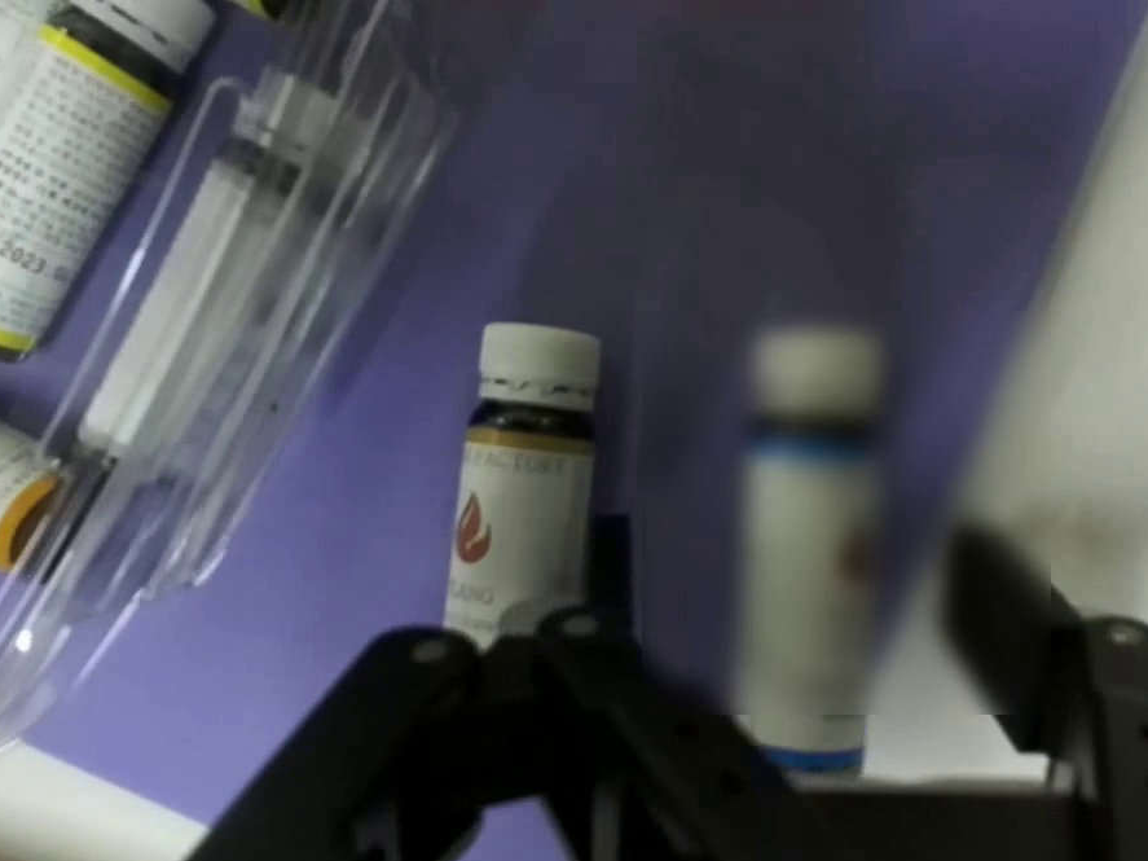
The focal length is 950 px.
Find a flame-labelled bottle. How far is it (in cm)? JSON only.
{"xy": [524, 492], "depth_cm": 16.2}
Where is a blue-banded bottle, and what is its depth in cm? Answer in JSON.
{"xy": [810, 557], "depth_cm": 15.8}
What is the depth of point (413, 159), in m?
0.176
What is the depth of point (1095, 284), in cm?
18.0
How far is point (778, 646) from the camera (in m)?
0.160
